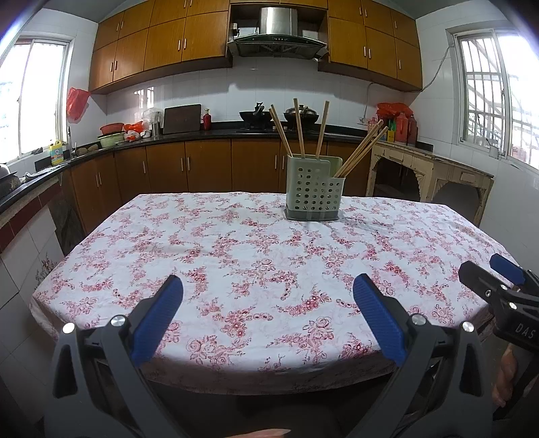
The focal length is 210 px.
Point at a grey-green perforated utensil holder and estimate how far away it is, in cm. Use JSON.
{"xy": [313, 193], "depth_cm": 44.8}
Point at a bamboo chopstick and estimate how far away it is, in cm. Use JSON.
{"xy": [272, 110], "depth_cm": 42.9}
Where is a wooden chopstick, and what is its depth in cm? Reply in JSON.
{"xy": [373, 131], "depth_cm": 35.0}
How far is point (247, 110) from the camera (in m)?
1.888
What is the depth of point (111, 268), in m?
0.278
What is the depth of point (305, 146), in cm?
154.4
